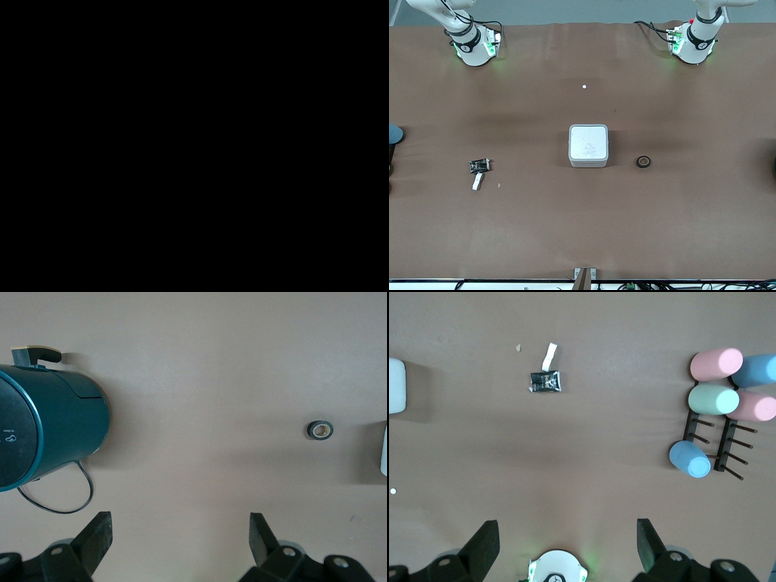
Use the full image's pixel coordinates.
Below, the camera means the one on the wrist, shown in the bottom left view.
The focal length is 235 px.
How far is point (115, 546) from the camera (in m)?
0.679
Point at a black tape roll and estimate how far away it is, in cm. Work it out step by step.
Position in the image: (320, 430)
Edge pixels: (307, 430), (333, 430)
Apparent size = 333 - 307 = 26 px
True size ~ 6.2 cm
Depth = focal length * true size / apparent size = 235 * 6.2 / 26 = 56.0 cm
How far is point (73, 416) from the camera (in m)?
0.462
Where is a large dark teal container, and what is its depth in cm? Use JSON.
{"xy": [48, 431], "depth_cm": 39.3}
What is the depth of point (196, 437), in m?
0.609
